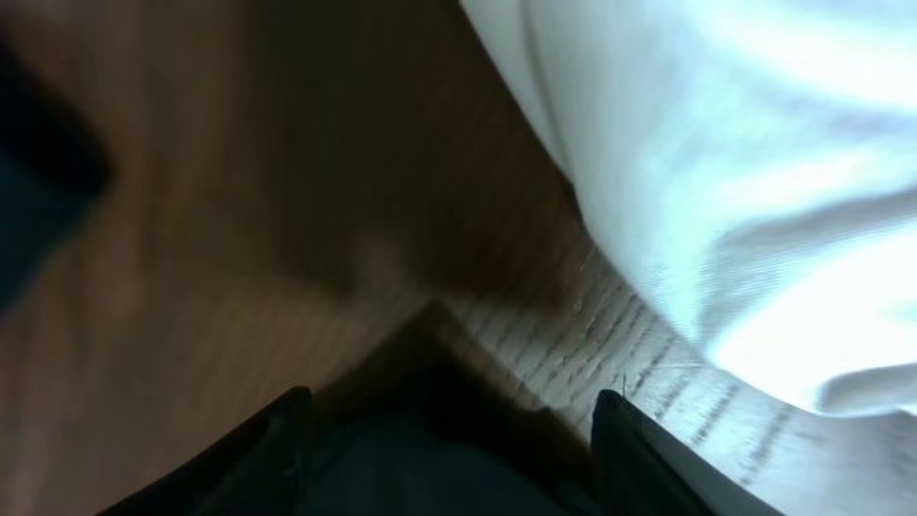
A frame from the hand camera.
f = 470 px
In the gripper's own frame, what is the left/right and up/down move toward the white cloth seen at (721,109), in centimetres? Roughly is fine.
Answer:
5 cm to the right, 6 cm up
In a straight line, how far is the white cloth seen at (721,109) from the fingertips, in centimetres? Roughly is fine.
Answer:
8 cm
